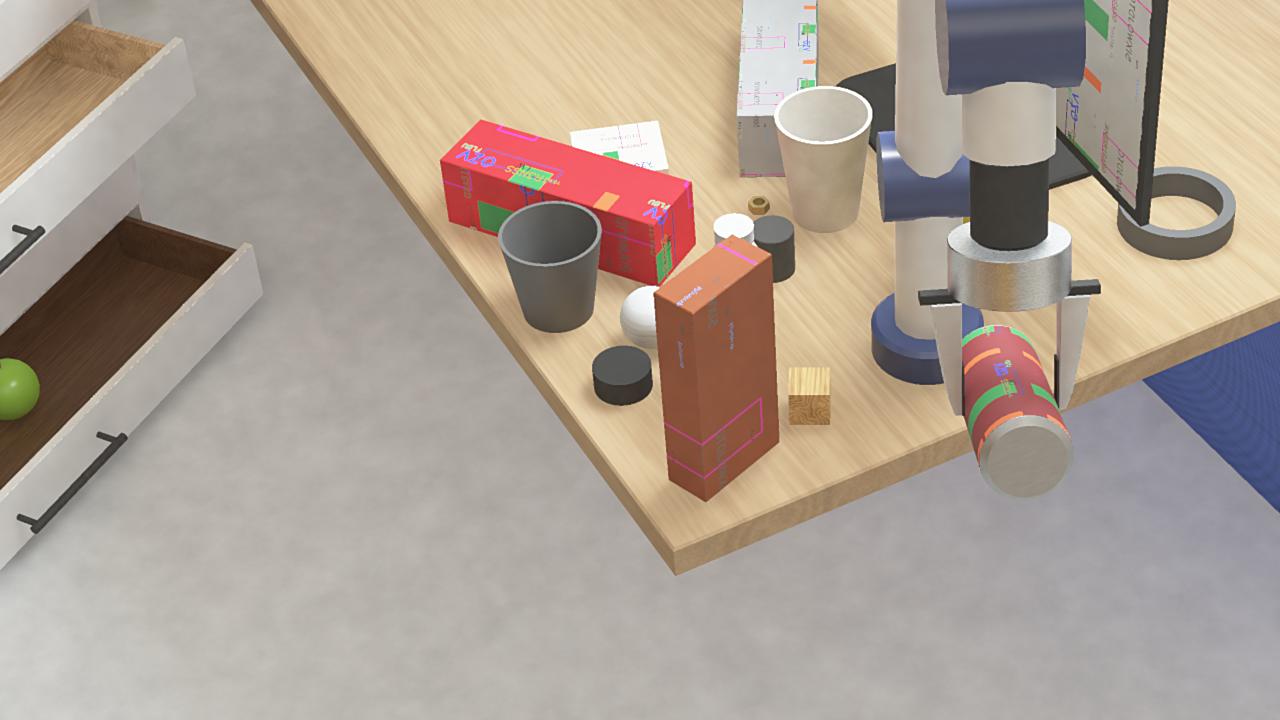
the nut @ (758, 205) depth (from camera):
2.13 m
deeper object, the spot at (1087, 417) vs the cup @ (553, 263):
The spot at (1087, 417)
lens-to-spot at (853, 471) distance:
1.89 m
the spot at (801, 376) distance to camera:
1.92 m
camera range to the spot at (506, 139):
2.12 m
